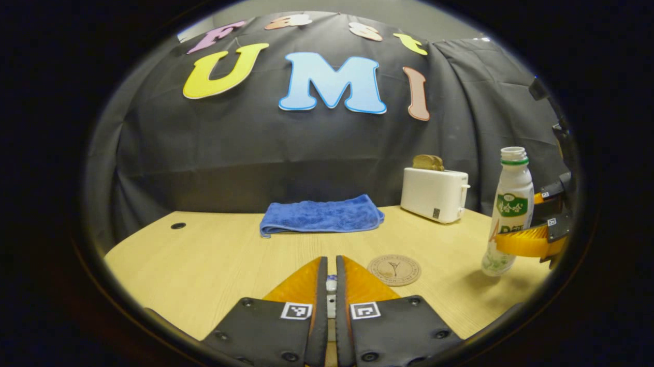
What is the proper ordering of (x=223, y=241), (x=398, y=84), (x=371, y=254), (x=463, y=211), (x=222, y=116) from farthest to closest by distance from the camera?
(x=398, y=84), (x=222, y=116), (x=463, y=211), (x=223, y=241), (x=371, y=254)

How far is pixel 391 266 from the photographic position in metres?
0.242

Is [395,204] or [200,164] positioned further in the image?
[395,204]

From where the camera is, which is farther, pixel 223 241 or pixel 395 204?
pixel 395 204

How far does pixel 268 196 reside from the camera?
52.7cm

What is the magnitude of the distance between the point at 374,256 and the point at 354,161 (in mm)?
358

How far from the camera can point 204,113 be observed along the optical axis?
0.413m

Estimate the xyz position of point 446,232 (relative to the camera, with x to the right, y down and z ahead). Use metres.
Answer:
(0.327, 0.152, 0.344)

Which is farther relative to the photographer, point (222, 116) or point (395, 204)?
point (395, 204)

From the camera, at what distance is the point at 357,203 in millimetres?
527

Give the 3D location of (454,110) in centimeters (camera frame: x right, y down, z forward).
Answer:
(64.3, -42.5, 56.6)

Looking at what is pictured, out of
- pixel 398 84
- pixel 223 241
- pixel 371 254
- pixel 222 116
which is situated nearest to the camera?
pixel 371 254

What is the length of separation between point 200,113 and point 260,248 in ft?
1.820

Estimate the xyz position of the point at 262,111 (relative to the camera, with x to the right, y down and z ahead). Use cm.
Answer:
(-21.5, -27.1, 47.0)

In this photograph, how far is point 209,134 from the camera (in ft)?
1.432

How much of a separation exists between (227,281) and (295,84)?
2.142ft

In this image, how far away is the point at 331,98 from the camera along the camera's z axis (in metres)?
0.499

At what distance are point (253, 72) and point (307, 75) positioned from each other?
211mm

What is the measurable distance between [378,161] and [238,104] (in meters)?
0.546

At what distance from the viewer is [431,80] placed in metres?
0.540

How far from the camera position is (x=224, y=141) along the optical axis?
456mm

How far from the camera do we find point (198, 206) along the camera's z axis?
0.487 m

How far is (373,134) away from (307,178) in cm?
28.6
